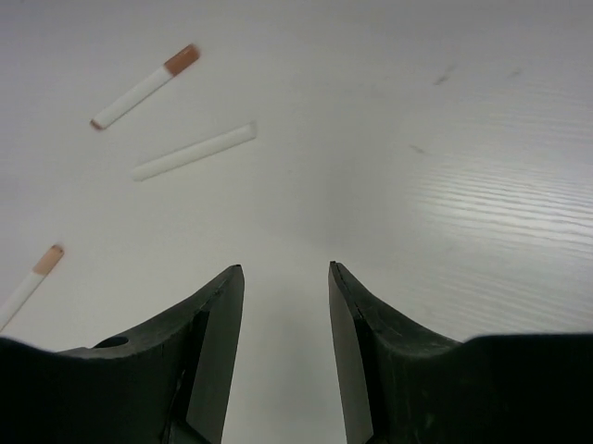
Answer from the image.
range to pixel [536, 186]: 0.23 meters.
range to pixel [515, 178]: 0.23 meters.
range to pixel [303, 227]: 0.27 meters.
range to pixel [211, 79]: 0.31 meters.
